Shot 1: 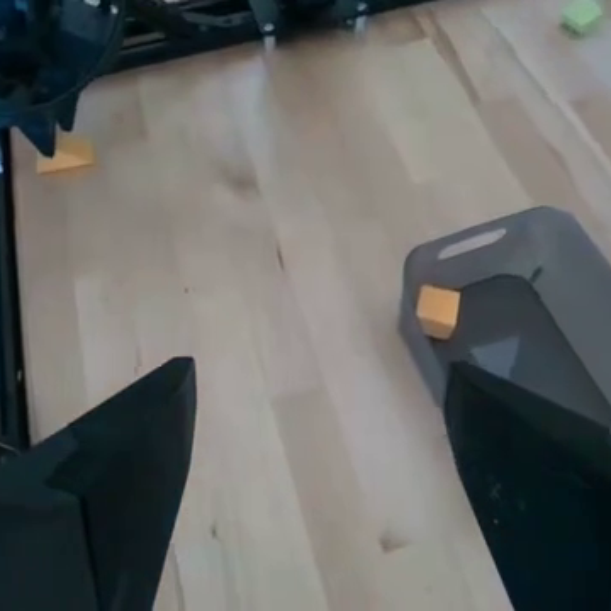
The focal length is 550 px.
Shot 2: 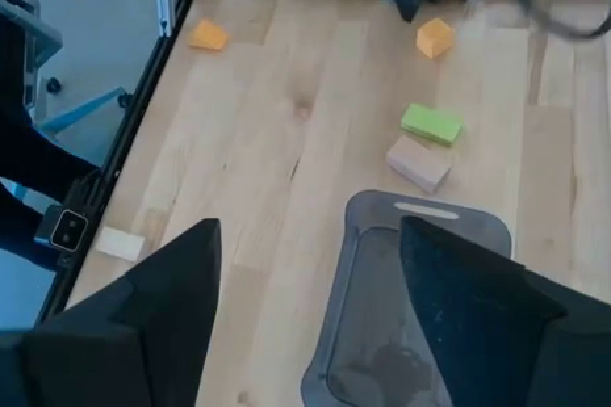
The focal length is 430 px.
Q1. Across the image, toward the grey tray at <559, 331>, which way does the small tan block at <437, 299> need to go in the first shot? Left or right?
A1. right

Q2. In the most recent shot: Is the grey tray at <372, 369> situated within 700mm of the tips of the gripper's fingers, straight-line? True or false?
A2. true

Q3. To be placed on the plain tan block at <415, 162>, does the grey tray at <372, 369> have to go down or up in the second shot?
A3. up

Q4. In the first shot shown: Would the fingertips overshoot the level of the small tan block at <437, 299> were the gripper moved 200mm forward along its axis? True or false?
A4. false

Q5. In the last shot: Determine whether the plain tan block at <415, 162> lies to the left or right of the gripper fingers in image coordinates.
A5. right

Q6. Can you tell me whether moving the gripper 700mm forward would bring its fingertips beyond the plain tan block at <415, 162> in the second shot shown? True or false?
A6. true

